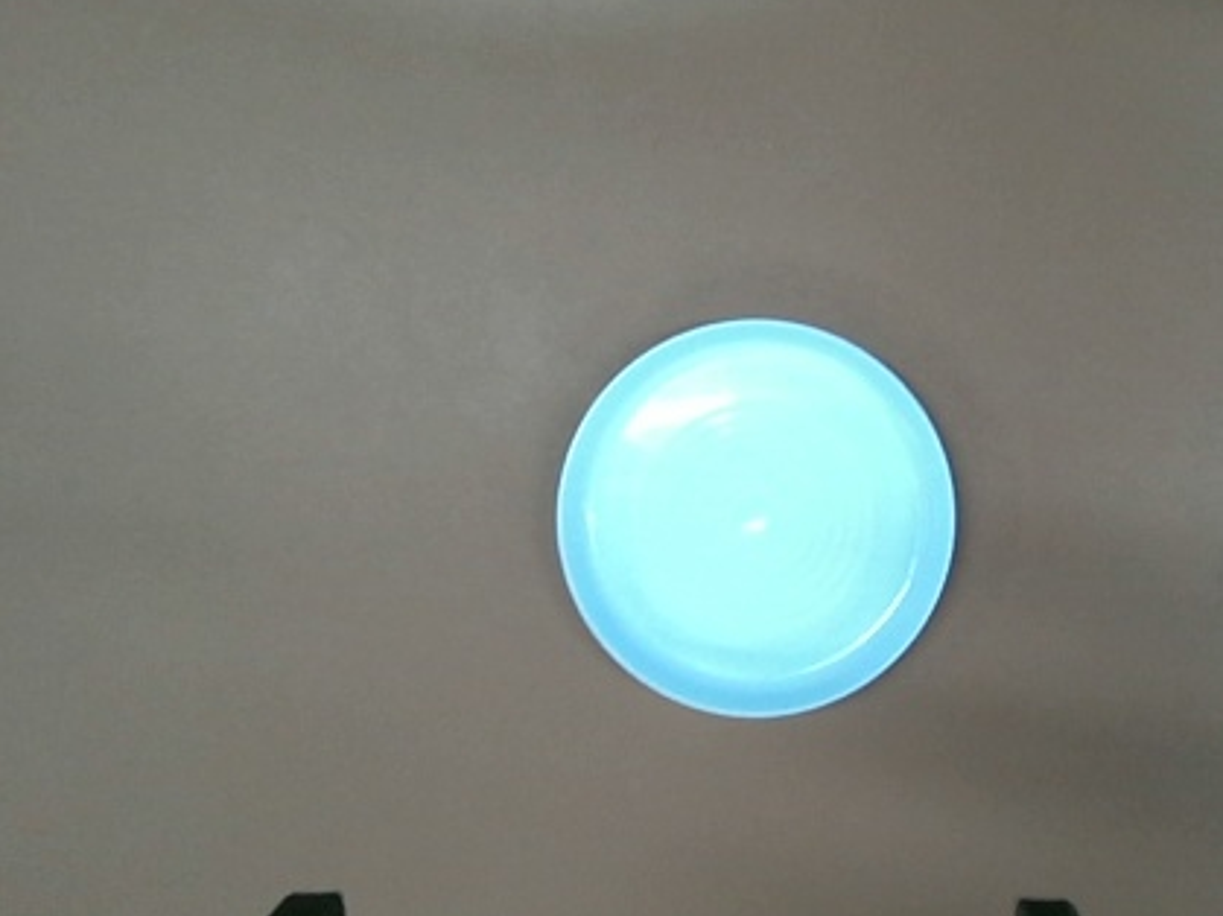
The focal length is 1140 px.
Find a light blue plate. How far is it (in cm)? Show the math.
Position in the image: (757, 491)
Edge pixels: (558, 519), (953, 519)
Span in the image = 953 − 558 = 395 px
Actual span ≈ 18.5 cm
Depth = focal length × actual span ÷ span in the image = 1140 × 18.5 ÷ 395 = 53.4 cm
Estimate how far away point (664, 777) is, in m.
0.558
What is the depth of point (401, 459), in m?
0.555
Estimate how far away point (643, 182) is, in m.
0.539
